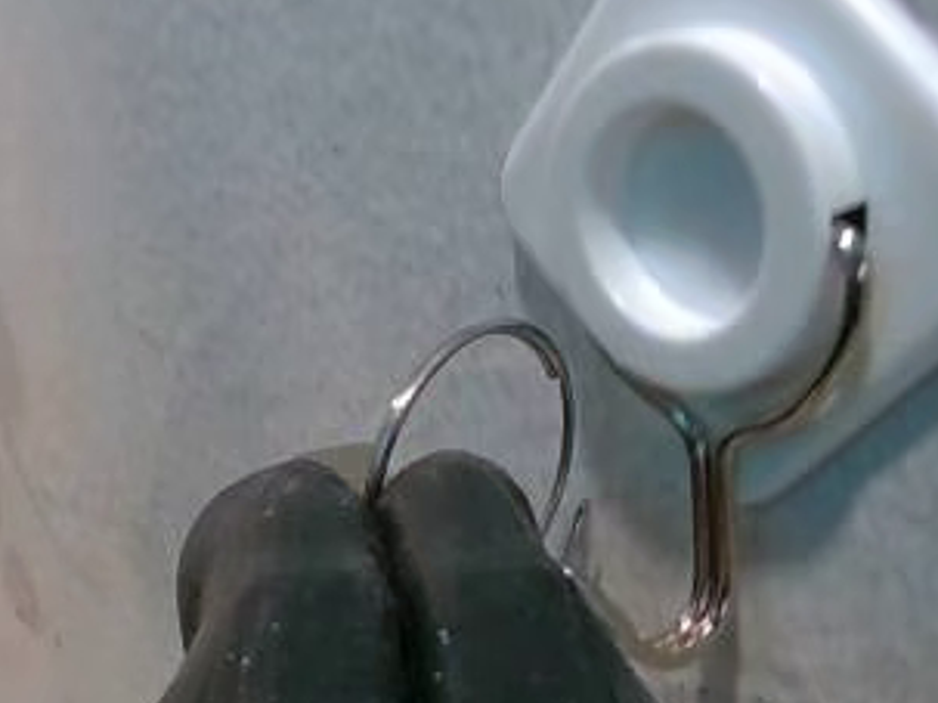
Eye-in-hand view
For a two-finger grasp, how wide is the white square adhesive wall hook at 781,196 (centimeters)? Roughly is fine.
4 cm
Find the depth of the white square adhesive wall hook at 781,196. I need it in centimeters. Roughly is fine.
9 cm
